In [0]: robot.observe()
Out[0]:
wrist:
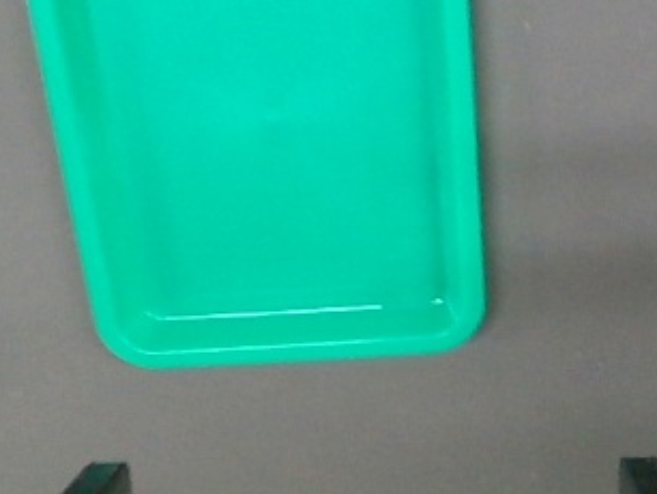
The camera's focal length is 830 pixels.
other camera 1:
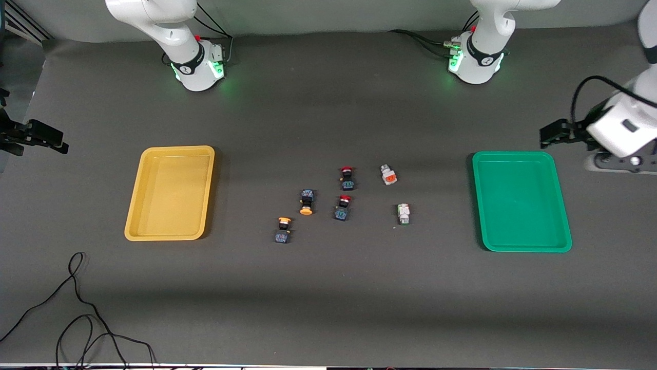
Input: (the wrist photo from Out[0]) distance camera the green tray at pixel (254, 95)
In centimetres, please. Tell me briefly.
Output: The depth of the green tray at pixel (254, 95) is 54.8cm.
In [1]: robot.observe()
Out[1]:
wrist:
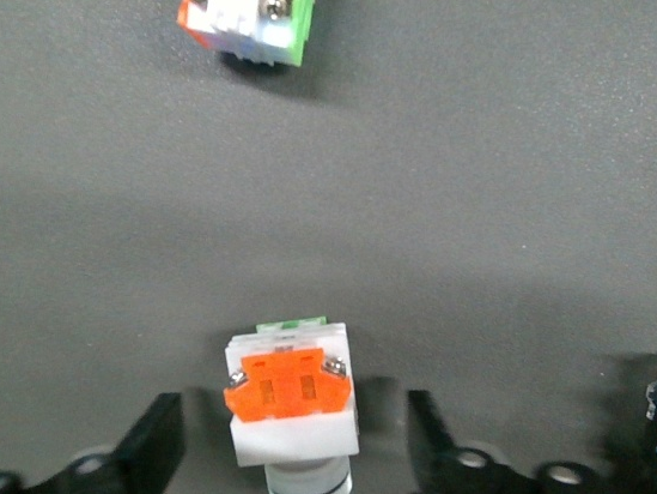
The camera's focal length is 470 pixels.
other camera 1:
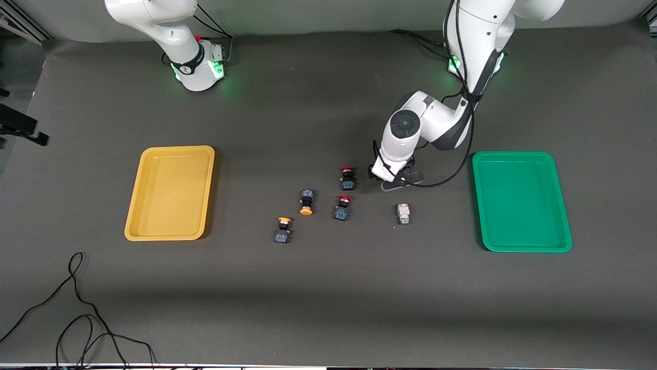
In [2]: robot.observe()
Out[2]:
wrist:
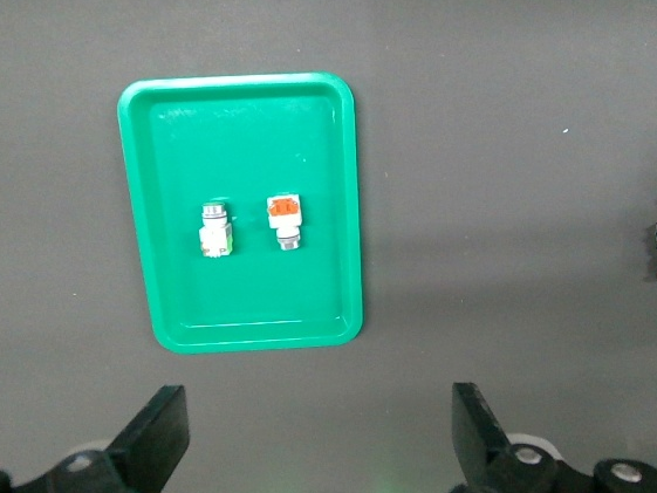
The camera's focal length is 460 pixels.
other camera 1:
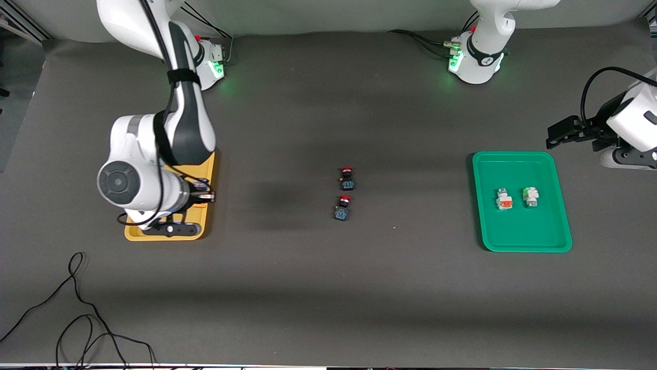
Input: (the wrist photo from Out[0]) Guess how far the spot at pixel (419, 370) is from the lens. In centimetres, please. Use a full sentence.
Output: The distance between the lens and the spot at pixel (419, 370) is 60.5cm.
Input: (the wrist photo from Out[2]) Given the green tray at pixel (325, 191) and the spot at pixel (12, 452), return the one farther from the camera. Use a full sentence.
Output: Of the pair the green tray at pixel (325, 191) and the spot at pixel (12, 452), the one farther out is the spot at pixel (12, 452).
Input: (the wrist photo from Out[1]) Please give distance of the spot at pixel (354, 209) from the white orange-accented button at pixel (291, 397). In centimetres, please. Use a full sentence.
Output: Going straight from the spot at pixel (354, 209) to the white orange-accented button at pixel (291, 397) covers 6.1cm.
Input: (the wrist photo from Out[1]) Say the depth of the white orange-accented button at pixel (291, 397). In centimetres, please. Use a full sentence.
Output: The camera sees the white orange-accented button at pixel (291, 397) at a depth of 13.3cm.
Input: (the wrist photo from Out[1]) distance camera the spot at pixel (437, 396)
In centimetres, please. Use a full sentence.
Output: Relative to the camera, the spot at pixel (437, 396) sits at a depth of 16.2cm.
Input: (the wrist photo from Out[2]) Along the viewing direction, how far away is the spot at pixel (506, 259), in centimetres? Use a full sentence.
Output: Looking through the camera, the spot at pixel (506, 259) is about 58.3cm away.
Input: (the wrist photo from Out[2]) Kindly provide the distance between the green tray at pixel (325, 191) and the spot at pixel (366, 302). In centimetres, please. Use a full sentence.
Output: The Euclidean distance from the green tray at pixel (325, 191) to the spot at pixel (366, 302) measures 15.6cm.
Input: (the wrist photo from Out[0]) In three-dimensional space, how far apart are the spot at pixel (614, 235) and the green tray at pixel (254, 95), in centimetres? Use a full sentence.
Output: The distance of the spot at pixel (614, 235) from the green tray at pixel (254, 95) is about 25.9cm.
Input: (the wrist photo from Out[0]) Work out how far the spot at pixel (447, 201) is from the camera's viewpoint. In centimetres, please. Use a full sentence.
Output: By my estimate, the spot at pixel (447, 201) is 54.0cm from the camera.
